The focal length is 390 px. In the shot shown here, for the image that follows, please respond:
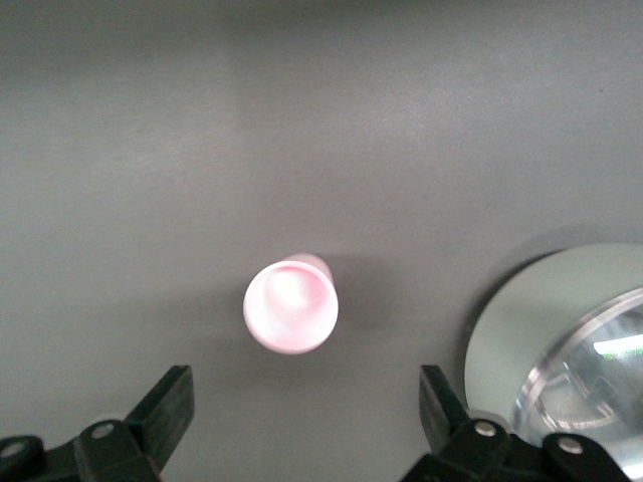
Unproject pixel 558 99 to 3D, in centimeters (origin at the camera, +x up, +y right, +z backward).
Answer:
(13.2, 21.6, -35.5)

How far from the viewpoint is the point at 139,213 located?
401 mm

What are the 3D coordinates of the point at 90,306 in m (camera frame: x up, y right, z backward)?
(-0.070, -0.254, -0.421)

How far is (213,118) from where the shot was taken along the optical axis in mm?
381

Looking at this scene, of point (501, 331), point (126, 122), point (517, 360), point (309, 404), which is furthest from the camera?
point (309, 404)

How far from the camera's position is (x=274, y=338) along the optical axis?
1.076ft

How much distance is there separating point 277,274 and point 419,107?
0.687 ft

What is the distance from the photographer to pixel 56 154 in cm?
39.8

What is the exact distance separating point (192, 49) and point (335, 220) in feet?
0.705

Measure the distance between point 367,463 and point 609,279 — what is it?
0.307 metres

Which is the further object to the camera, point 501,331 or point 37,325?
point 37,325

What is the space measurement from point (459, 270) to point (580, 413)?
6.93 inches

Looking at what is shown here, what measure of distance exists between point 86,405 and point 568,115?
588 mm

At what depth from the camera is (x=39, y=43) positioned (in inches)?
15.04

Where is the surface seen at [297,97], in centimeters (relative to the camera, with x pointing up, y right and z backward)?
(13.9, -2.5, -37.2)

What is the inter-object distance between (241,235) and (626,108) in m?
0.381

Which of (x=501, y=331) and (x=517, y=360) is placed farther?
(x=501, y=331)

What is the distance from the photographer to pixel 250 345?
41.5cm

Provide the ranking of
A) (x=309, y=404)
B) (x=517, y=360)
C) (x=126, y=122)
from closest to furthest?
(x=517, y=360) → (x=126, y=122) → (x=309, y=404)

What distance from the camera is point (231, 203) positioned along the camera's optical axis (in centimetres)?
39.2

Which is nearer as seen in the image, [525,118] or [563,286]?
[563,286]

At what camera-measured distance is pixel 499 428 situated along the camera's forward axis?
0.104 meters

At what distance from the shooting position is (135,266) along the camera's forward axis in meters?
0.410
